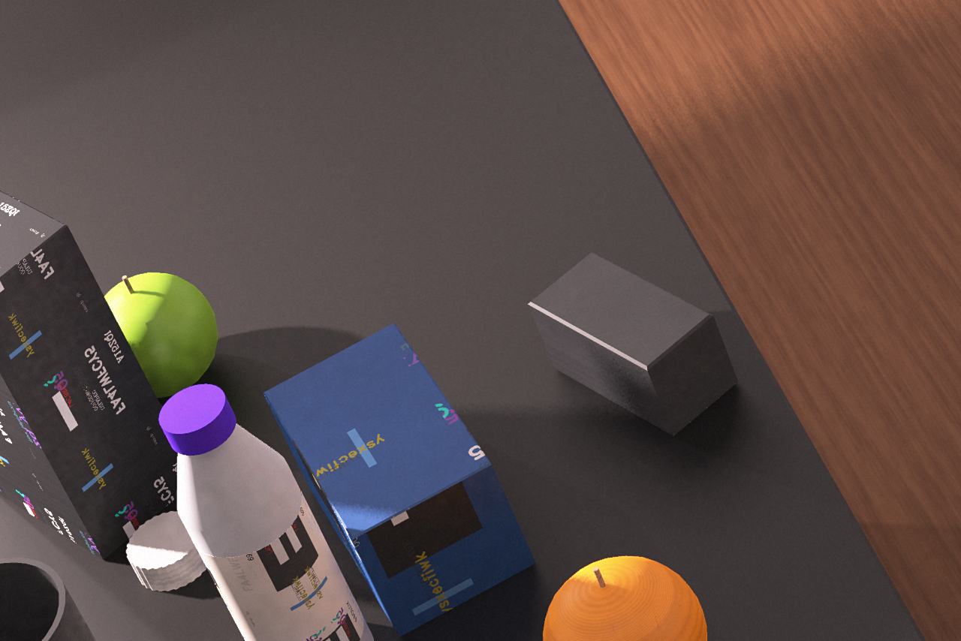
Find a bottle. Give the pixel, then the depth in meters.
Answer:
(255,528), 1.500 meters

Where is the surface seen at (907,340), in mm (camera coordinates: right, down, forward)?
(324, 15, 2677)

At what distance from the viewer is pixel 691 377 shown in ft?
5.291

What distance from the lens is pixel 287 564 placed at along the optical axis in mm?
1517

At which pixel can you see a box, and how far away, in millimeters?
[399,479], 1559 millimeters

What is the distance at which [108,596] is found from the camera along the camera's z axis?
166.6 cm

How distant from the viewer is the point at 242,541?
150.2 cm

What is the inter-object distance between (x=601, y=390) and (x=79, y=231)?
37.7 centimetres

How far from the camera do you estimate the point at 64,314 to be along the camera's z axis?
162.3cm

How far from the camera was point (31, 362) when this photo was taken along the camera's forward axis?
5.314 ft

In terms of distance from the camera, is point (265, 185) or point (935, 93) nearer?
point (265, 185)

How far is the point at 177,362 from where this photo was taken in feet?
5.685

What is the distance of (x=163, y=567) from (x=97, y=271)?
269 mm

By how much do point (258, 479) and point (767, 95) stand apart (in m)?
1.526

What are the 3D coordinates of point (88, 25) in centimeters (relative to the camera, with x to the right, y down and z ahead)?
(-22.8, -17.2, 205.5)

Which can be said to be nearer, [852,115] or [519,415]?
[519,415]

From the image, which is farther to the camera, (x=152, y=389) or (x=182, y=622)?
(x=152, y=389)

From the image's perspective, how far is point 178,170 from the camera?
6.276ft

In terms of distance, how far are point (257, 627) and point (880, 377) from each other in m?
1.190
